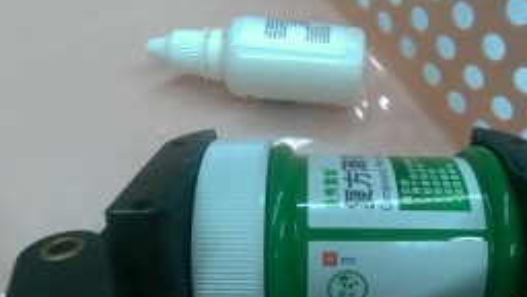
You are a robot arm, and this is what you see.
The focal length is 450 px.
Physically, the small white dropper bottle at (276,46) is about 8.4 centimeters in length.
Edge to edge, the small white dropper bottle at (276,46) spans 3.0 centimeters.
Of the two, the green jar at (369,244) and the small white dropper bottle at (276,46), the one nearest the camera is the green jar.
